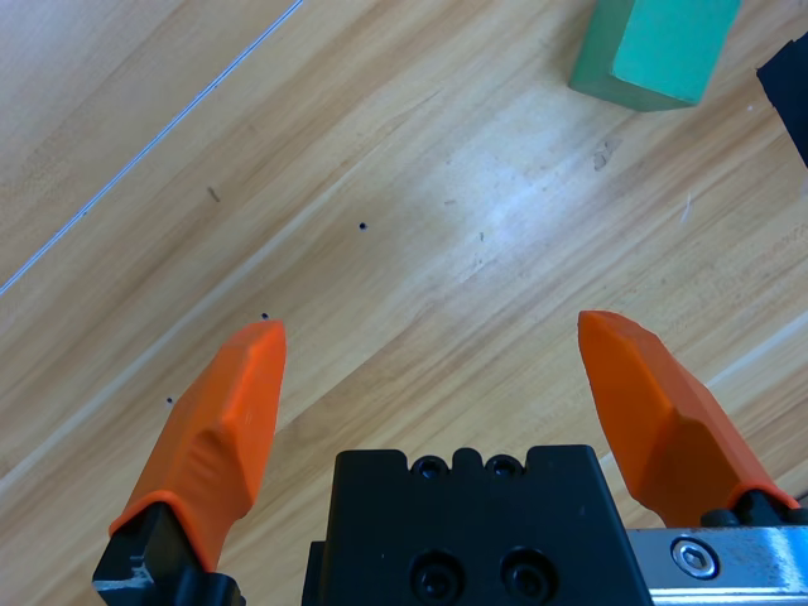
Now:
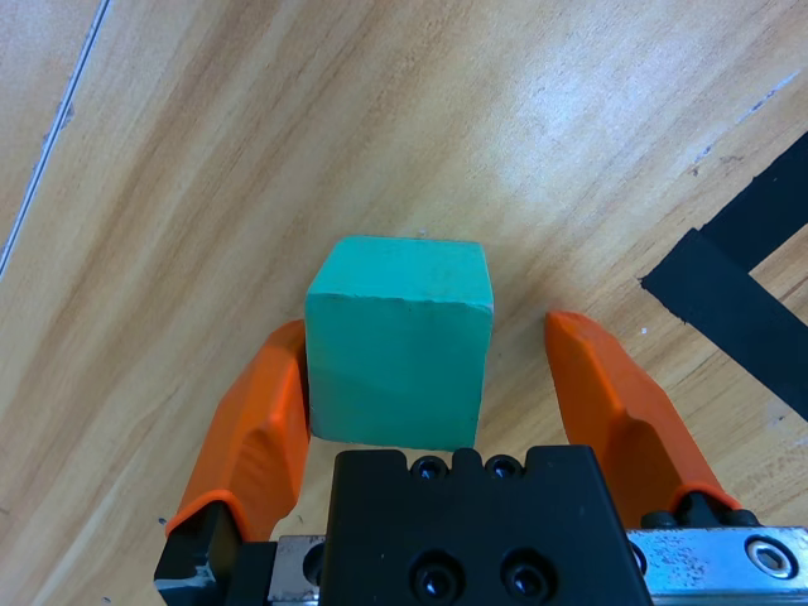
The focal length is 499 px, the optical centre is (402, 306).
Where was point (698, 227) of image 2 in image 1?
[794, 40]
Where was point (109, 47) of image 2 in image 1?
out of view
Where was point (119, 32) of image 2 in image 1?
out of view
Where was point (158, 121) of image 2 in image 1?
out of view
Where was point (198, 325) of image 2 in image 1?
[477, 41]
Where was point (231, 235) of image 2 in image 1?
out of view
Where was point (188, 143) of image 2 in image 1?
out of view
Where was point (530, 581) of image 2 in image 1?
on the gripper
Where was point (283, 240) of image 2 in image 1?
out of view
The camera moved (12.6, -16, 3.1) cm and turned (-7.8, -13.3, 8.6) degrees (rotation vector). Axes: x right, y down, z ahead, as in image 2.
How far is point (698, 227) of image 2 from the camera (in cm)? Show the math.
Match in image 1: (794, 40)
Lens distortion: small
Without the rotation = (794, 40) rotated by (7.8, 13.3, -8.6) degrees = (1022, -237)
Disparity in y = -237 - 227 = -464 px
Pixels from centre = -237 - 306 = -543 px
Depth = (focal length * move down - pixels from centre * move ahead) / disparity = (499 * (-16) - (-543) * 3.1) / (-464) = (-7984 - (-1683.3)) / (-464) = -6300.7 / (-464) = 13.6 cm
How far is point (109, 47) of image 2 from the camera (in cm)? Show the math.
Match in image 1: out of view, so can't triangulate
Depth by eye: about 12.6 cm
